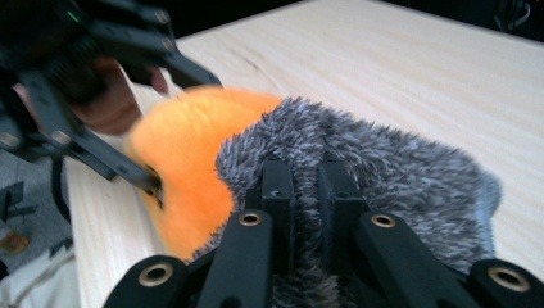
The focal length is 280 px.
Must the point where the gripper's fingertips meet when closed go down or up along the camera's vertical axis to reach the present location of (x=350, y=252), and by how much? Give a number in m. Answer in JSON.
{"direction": "down", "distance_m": 0.019}

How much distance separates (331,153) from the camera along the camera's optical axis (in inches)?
4.30

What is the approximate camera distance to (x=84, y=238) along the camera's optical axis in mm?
224

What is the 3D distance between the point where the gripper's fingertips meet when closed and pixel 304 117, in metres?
0.022

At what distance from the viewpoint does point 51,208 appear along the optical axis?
3.674 feet

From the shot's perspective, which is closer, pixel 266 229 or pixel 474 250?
pixel 266 229

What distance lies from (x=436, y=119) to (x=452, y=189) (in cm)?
22.8

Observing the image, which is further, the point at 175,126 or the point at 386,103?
the point at 386,103

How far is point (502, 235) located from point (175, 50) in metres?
0.251

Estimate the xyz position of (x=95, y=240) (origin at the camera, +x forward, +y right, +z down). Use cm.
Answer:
(22.2, -14.1, 7.0)

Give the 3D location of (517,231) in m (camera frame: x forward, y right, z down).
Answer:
(0.196, 0.174, 0.055)

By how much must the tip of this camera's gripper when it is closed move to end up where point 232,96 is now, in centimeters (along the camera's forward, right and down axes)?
(3.3, -2.9, -3.6)

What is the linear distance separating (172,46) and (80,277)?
17.6 centimetres

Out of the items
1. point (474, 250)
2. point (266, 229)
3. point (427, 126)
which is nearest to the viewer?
point (266, 229)

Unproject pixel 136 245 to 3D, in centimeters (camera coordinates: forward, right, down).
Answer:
(21.5, -10.5, 7.1)

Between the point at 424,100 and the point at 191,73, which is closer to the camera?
the point at 191,73

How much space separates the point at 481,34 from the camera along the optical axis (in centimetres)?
42.6

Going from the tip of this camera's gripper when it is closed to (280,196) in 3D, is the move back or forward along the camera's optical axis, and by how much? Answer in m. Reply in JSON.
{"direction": "back", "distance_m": 0.039}

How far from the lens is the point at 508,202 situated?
0.213 m

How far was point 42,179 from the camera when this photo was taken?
124.3 centimetres

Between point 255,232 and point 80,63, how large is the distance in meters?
0.173

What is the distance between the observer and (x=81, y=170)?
0.283 metres

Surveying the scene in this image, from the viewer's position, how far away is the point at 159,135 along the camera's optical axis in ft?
0.447

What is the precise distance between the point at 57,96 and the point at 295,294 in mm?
153

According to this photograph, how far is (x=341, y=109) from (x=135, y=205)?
0.767ft

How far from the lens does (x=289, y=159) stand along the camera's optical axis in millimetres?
103

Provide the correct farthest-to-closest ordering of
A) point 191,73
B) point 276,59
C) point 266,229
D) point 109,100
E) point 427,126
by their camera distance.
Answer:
1. point 276,59
2. point 427,126
3. point 109,100
4. point 191,73
5. point 266,229
